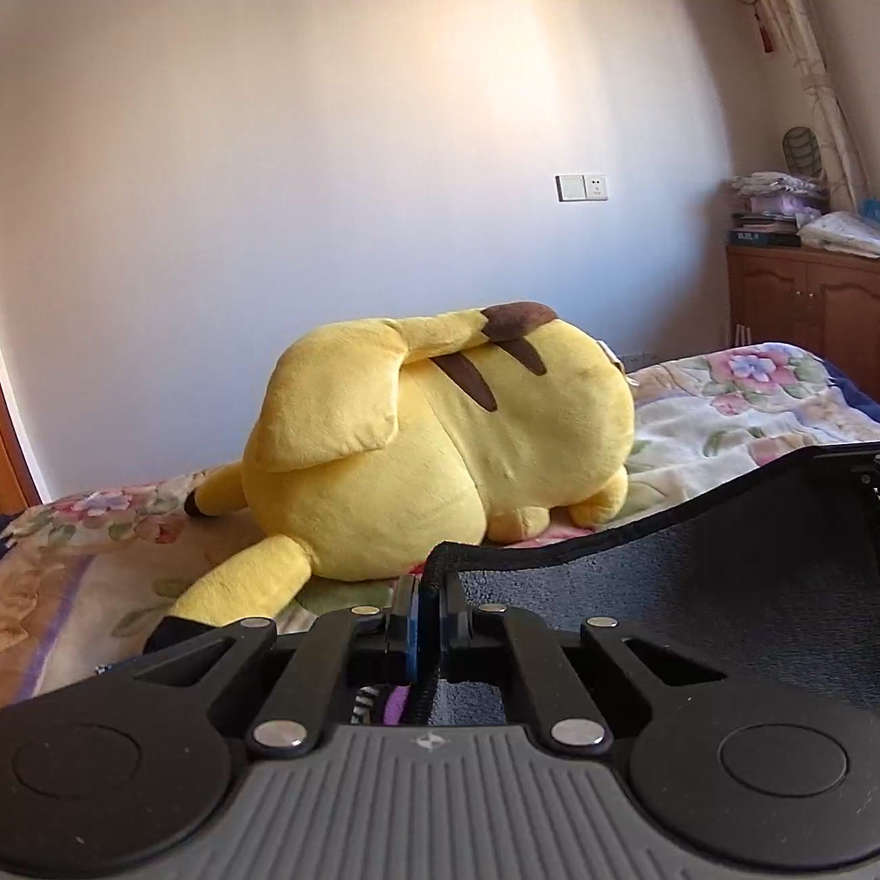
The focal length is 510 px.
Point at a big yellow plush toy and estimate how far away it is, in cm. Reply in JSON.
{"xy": [395, 438], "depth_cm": 41.9}
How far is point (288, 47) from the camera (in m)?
1.018
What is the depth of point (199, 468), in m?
1.465
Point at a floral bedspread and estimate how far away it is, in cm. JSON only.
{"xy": [95, 566], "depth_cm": 47.6}
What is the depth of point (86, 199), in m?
1.062
